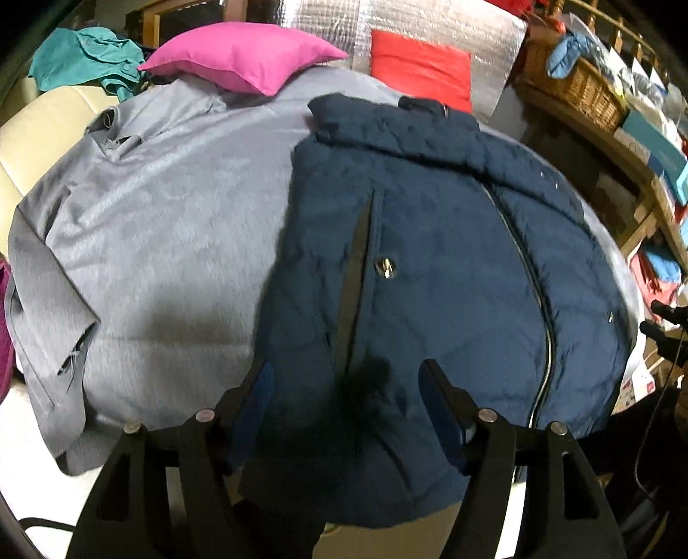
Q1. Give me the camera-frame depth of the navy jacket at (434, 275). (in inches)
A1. The depth is 6.9 inches.

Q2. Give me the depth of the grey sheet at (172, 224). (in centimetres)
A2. 19.5 centimetres from the camera.

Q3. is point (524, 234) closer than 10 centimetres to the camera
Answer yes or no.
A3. No.

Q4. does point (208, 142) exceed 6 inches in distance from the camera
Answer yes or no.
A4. Yes.

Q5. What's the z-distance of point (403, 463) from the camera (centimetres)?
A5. Somewhere near 12.1 centimetres.

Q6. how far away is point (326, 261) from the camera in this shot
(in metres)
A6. 0.169 metres, roughly.

